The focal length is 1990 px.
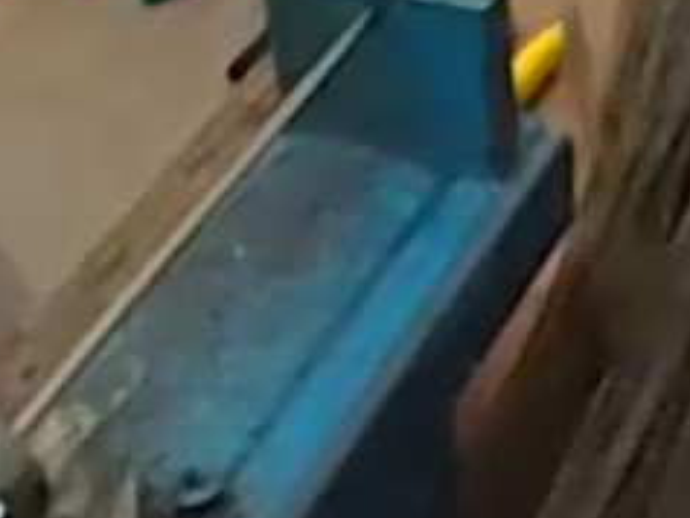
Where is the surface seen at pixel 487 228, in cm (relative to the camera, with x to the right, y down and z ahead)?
(3.9, -0.9, 55.5)

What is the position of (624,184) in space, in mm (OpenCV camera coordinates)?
(91, -24, 658)

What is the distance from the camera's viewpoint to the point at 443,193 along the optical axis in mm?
556

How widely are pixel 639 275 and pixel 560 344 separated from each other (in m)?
0.037

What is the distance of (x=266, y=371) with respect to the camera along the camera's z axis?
50.7 centimetres

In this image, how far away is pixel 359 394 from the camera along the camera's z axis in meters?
0.504

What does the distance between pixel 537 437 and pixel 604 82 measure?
0.579 ft

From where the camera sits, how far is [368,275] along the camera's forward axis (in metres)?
0.536

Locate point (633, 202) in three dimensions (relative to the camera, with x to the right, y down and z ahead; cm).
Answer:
(9.3, -1.9, 65.2)

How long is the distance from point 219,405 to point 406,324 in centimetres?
5.8

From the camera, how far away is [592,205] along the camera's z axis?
2.120 feet

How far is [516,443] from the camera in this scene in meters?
0.575

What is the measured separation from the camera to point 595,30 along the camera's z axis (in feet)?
2.404

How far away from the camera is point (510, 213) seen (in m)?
0.561

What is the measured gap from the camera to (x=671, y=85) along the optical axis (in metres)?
0.702
